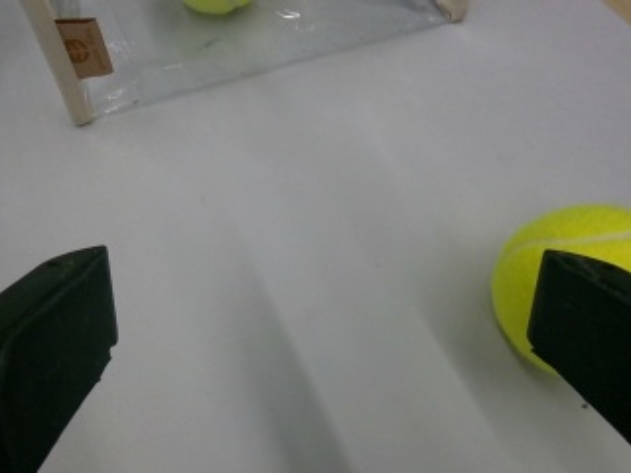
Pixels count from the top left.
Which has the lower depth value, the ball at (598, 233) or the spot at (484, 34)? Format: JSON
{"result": "ball at (598, 233)"}
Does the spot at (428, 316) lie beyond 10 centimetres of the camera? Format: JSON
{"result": true}
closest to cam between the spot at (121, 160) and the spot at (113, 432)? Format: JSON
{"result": "spot at (113, 432)"}
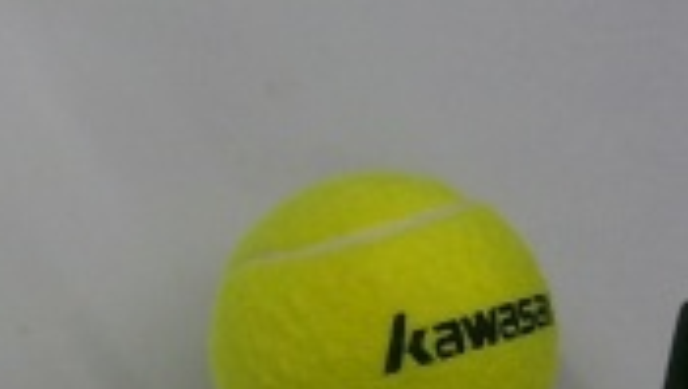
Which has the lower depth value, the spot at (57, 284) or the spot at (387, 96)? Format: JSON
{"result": "spot at (57, 284)"}
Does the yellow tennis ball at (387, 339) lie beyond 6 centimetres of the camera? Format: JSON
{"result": true}
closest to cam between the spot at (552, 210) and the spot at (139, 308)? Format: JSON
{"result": "spot at (139, 308)"}
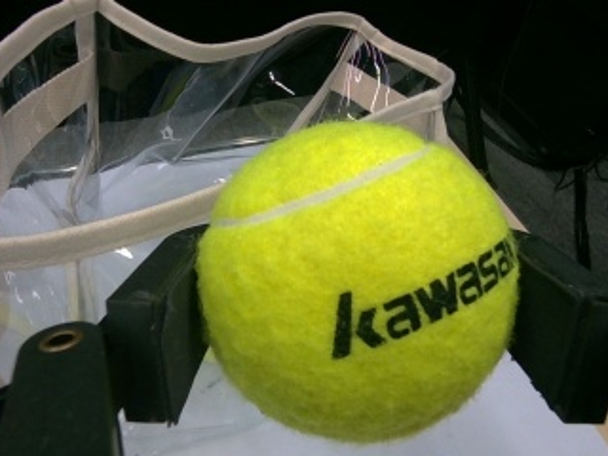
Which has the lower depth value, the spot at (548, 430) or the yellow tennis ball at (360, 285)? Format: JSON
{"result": "yellow tennis ball at (360, 285)"}
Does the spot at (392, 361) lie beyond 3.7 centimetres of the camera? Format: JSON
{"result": true}
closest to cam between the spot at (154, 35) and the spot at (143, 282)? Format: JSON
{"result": "spot at (143, 282)"}
